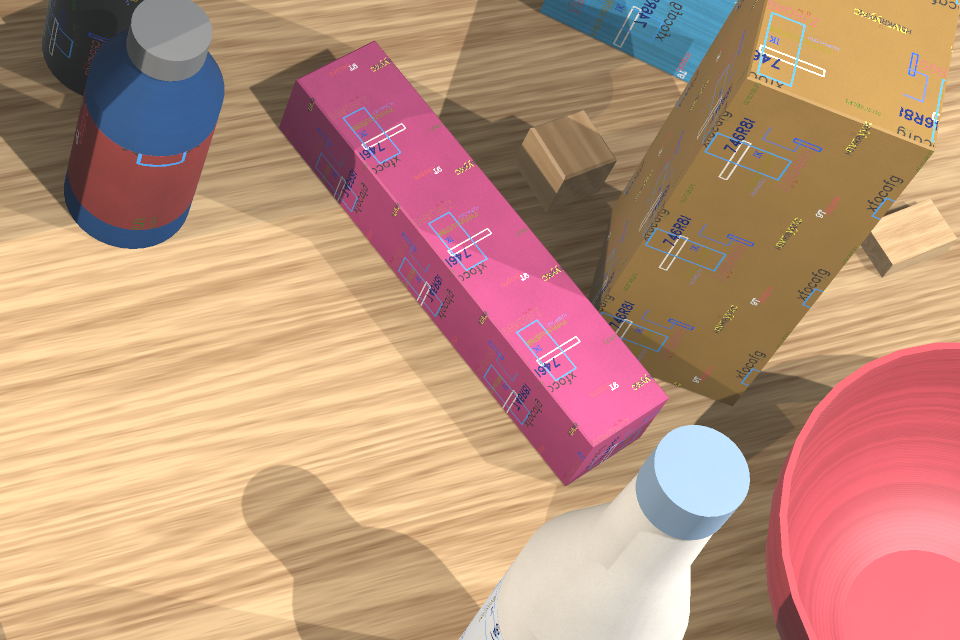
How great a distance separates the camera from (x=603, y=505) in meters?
0.741

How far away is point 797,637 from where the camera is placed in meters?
0.853

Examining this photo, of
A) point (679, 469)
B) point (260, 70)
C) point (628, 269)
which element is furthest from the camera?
point (260, 70)

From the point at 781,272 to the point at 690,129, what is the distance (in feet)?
0.216

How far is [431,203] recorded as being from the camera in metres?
0.943

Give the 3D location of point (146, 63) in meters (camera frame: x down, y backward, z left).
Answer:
(-0.094, -0.851, 0.122)

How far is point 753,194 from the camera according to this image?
0.859 meters

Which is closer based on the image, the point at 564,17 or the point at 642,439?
the point at 642,439

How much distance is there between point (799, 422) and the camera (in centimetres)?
98.5

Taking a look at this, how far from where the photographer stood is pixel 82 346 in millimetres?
911

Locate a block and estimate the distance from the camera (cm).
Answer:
(908, 238), 103.6 cm

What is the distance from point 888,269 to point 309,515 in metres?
0.295

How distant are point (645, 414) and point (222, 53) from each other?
0.803 feet

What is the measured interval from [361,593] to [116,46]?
22.8 centimetres

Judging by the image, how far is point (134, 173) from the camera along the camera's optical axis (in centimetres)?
89.1

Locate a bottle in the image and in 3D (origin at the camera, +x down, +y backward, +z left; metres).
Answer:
(145, 126), at (-0.072, -0.868, 0.125)

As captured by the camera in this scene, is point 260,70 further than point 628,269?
Yes

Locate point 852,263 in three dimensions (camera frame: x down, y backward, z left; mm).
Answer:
(-25, -1035, -166)

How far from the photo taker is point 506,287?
0.933m
